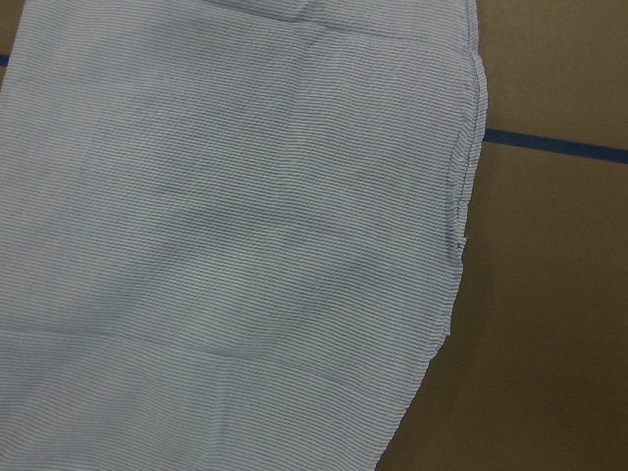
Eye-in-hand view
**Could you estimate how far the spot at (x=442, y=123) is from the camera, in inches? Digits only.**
12.8

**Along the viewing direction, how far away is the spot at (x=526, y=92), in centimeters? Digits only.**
33.3

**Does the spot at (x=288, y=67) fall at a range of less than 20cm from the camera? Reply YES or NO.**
NO.

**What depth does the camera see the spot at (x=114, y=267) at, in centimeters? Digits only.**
33.4

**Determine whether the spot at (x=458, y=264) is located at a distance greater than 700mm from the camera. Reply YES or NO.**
NO.

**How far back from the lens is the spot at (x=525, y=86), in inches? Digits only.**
13.1

